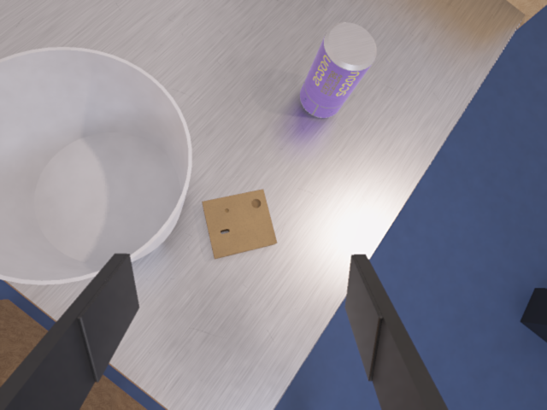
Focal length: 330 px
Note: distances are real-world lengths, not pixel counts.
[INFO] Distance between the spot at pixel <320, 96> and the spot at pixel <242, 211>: 7 inches
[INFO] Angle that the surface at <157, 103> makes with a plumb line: 8°
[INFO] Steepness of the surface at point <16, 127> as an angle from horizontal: 81°
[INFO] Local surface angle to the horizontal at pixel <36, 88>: 82°
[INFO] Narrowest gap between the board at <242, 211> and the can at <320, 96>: 6 inches
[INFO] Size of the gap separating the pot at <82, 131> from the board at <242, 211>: 1 inch
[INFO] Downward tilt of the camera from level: 73°
